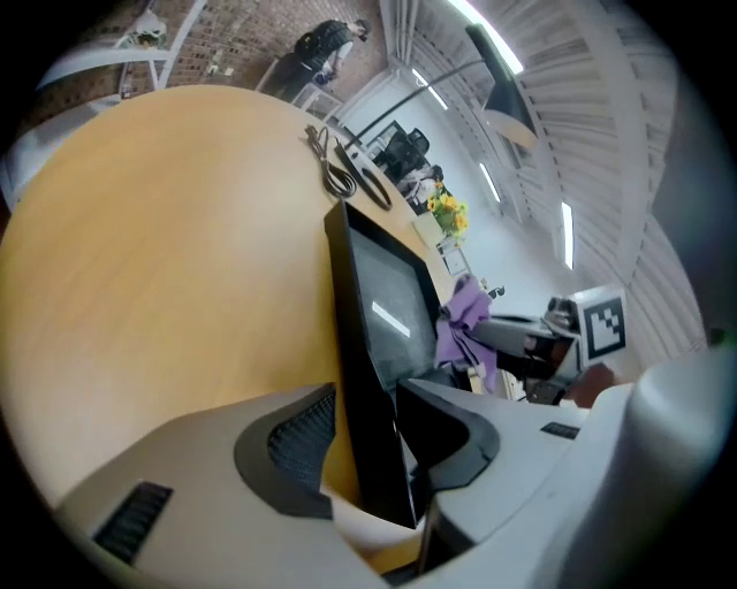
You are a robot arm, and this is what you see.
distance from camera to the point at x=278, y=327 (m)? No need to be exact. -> 0.11 m
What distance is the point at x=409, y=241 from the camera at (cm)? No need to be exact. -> 46 cm
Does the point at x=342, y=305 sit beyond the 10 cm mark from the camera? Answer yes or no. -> yes
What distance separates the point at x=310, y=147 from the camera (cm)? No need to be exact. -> 27 cm
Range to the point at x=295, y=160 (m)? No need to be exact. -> 0.22 m
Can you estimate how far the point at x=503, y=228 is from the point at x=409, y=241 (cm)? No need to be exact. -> 526 cm
